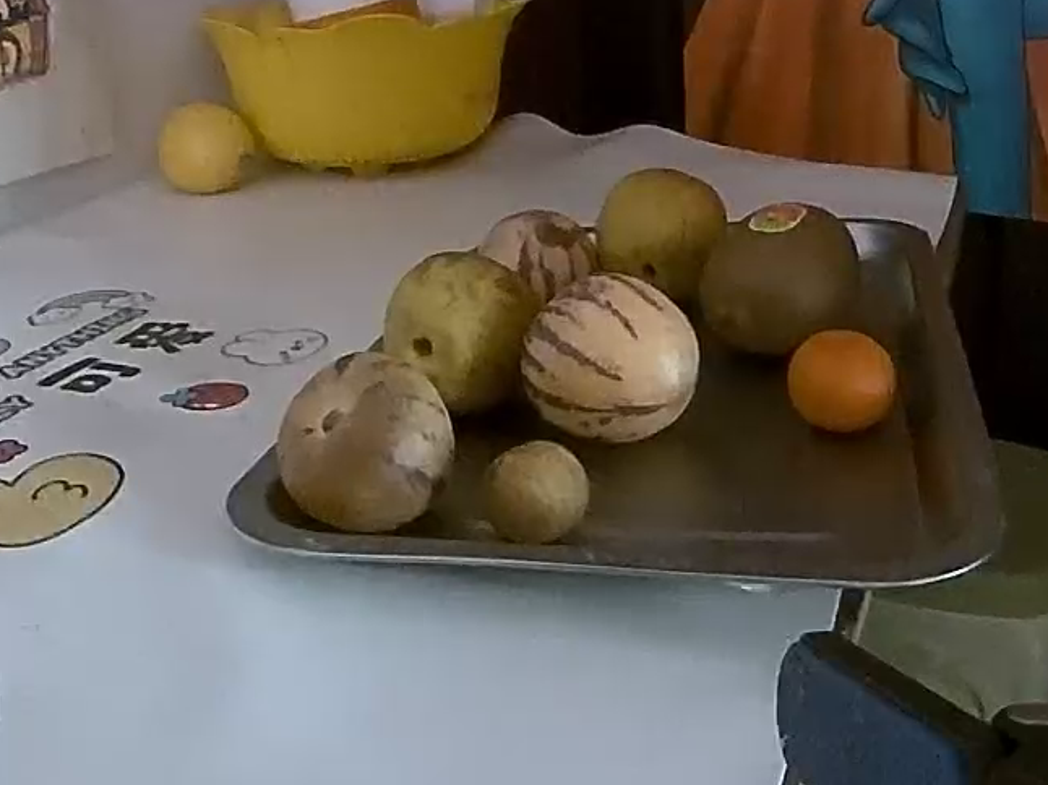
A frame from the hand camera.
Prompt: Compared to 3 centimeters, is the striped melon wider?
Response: Yes.

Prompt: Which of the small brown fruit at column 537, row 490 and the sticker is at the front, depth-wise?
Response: The small brown fruit.

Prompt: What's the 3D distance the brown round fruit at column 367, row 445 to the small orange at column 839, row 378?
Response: 14.5 centimeters.

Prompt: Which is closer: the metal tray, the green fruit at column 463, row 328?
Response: The metal tray.

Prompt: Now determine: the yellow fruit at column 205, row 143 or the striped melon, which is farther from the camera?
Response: The yellow fruit.

